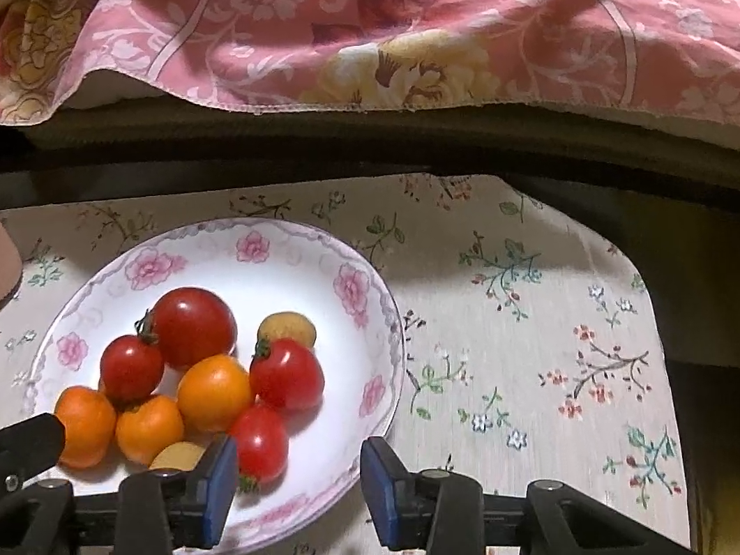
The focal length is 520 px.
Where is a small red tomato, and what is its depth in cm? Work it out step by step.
Location: (286, 377)
Edge pixels: (250, 374), (322, 374)
Apparent span = 322 - 250 = 72 px
Real span ≈ 3.1 cm
Depth = focal length × real span / apparent span = 520 × 3.1 / 72 = 22.4 cm
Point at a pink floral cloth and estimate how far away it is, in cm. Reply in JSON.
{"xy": [387, 12], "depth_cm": 21.6}
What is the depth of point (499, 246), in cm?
26.8
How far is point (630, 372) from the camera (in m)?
0.215
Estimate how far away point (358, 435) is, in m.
0.203
